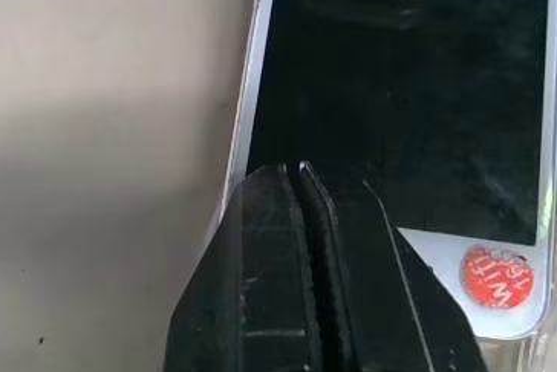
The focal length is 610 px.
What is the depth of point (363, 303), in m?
0.06
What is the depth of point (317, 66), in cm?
11.0
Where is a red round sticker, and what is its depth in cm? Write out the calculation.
Location: (496, 277)
Edge pixels: (461, 271), (531, 288)
Apparent span = √((531 − 461)² + (288 − 271)²) = 72 px
True span ≈ 1.1 cm
Depth = focal length × true span / apparent span = 610 × 1.1 / 72 = 9.3 cm
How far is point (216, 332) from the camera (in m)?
0.06
